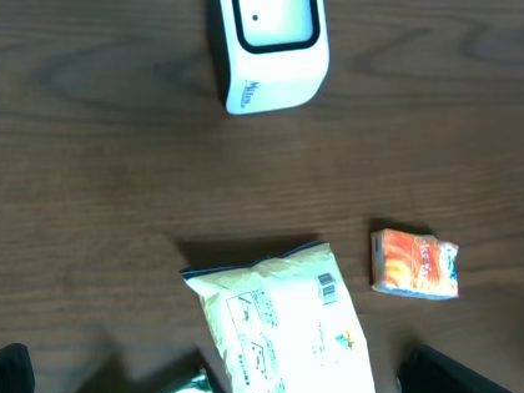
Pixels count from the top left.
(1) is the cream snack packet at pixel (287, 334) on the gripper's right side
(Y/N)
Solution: Y.
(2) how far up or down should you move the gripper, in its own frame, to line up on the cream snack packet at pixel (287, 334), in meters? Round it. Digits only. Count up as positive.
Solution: -0.13
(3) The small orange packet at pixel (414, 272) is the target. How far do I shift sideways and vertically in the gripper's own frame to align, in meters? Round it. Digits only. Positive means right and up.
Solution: 0.17, -0.11
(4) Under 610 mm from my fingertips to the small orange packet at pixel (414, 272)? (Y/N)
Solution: Y.
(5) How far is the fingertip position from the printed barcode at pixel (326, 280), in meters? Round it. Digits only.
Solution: 0.23
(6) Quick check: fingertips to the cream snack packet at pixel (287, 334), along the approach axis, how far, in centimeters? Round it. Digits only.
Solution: 16
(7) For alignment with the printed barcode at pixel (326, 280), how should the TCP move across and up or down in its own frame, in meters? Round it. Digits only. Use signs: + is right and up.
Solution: 0.09, -0.10
